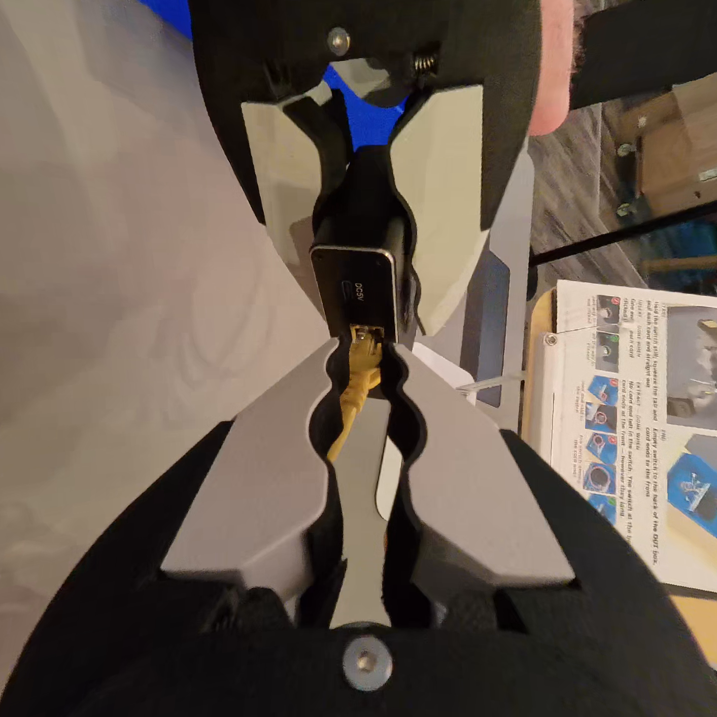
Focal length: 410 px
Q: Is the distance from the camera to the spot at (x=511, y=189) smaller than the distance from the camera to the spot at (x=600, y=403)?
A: No
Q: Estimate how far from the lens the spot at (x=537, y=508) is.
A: Around 0.072 m
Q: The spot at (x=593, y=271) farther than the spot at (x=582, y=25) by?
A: Around 1.789 m
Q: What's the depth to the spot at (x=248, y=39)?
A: Around 0.116 m
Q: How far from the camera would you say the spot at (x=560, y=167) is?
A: Around 2.749 m
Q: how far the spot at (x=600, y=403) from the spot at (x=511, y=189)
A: Around 0.522 m
